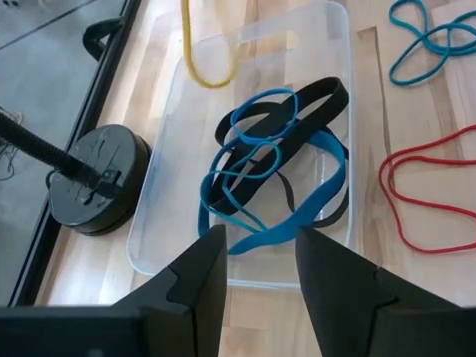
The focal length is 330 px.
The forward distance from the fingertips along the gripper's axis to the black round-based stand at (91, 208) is 0.20 m.
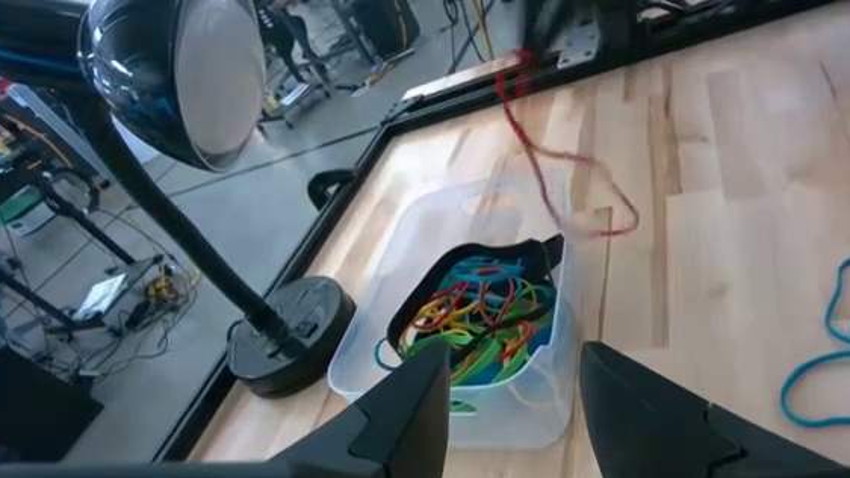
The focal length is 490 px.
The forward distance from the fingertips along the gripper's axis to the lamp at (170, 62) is 0.19 m.
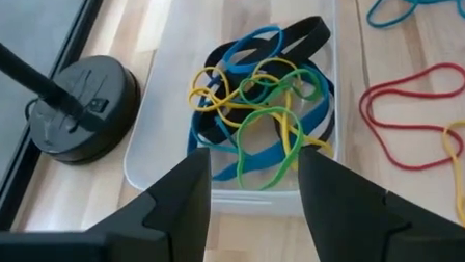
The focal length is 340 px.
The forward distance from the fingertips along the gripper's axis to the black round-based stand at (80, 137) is 0.20 m.
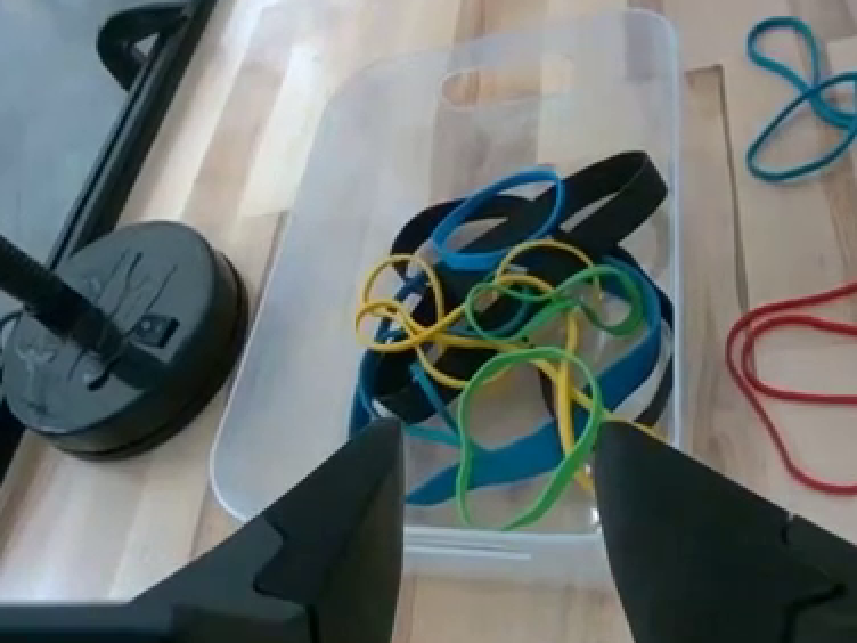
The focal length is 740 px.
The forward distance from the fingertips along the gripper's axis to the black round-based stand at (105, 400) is 0.21 m.
